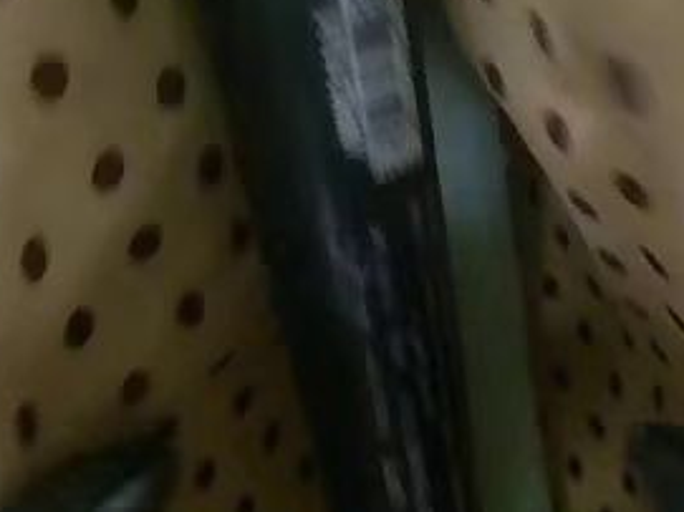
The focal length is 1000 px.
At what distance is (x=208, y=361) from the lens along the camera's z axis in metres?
0.104

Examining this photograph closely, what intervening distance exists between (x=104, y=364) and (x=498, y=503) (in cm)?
5.9

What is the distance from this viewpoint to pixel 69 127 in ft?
0.252

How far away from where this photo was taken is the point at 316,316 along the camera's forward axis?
0.099m

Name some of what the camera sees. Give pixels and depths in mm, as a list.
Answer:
- markers [379,361]: 101 mm

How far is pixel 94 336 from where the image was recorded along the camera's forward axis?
84 millimetres

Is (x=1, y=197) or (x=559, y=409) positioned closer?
(x=1, y=197)

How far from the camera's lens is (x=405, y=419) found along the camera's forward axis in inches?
4.09

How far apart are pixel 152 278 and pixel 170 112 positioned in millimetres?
15

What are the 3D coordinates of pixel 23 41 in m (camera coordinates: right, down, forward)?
(-0.022, -0.015, 0.072)

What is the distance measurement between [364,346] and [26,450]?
36 millimetres

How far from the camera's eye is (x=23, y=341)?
7.5cm

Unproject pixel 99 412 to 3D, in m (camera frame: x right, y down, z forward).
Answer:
(-0.021, 0.014, 0.086)

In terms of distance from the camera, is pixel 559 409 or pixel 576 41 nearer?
pixel 576 41

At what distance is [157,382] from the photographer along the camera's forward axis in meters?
0.095

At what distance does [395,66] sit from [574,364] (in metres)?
0.050

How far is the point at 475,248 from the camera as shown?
4.53 inches
